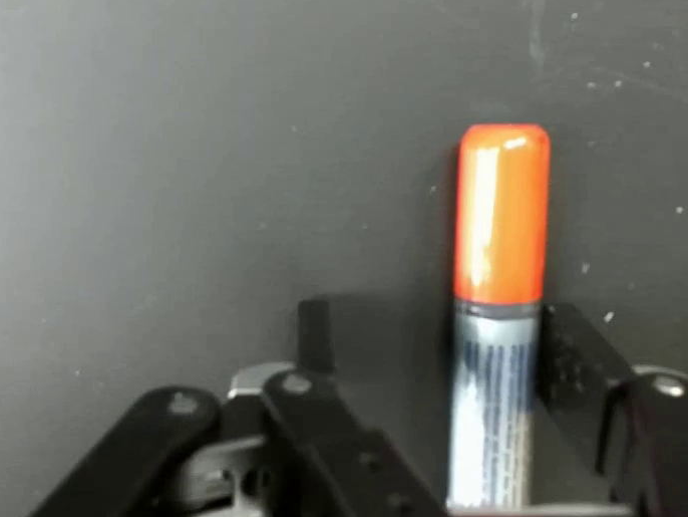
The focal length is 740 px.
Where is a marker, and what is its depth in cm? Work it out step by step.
Location: (500, 230)
Endpoints: (455, 317), (539, 320)
Size in pixels = sqrt((539 - 455)^2 + (320 - 317)^2) = 84 px
Actual size ≈ 1.7 cm
Distance from the camera = focal length * actual size / size in pixels = 740 * 1.7 / 84 = 15.0 cm
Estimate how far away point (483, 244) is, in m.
0.151
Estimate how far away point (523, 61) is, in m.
0.158
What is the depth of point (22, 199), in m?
0.164
